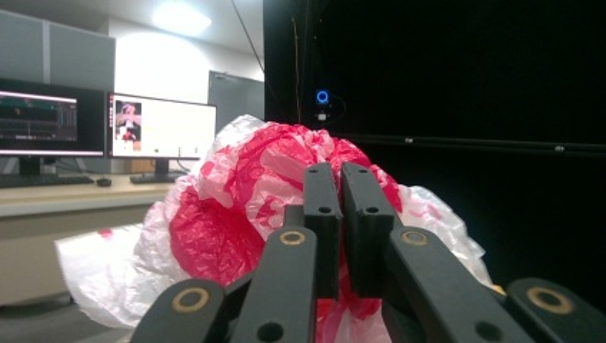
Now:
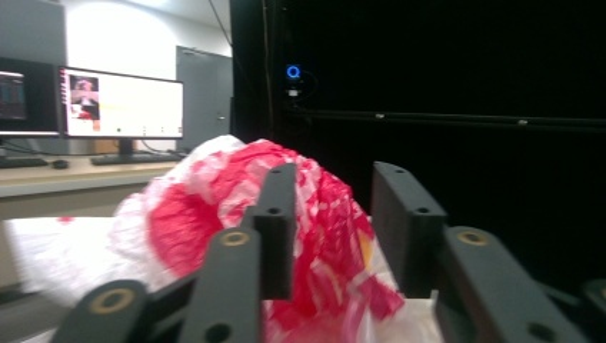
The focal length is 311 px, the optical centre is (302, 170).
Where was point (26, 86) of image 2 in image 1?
[79, 110]
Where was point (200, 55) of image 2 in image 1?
[232, 79]
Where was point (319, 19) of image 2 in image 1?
[348, 46]
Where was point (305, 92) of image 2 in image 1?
[333, 116]
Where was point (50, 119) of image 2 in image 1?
[97, 140]
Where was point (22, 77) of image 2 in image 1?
[76, 103]
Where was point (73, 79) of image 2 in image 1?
[119, 104]
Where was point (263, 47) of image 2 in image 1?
[294, 74]
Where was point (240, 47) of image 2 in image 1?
[272, 71]
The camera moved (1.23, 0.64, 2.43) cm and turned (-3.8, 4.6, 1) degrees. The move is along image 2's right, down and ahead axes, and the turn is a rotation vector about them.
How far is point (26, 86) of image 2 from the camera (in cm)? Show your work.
Match in image 1: (79, 110)
Lens distortion: small
With the camera's turn undone = (79, 110) rotated by (3.8, -4.6, -1) degrees = (34, 88)
Parallax in x = 34 − 26 = 8 px, too small to triangulate
Depth by eye ≈ 137.5 cm
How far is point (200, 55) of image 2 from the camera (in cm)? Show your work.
Match in image 1: (232, 79)
Lens distortion: small
With the camera's turn undone = (232, 79) rotated by (3.8, -4.6, -1) degrees = (201, 55)
Parallax in x = 201 − 200 = 1 px, too small to triangulate
Depth by eye ≈ 467.9 cm
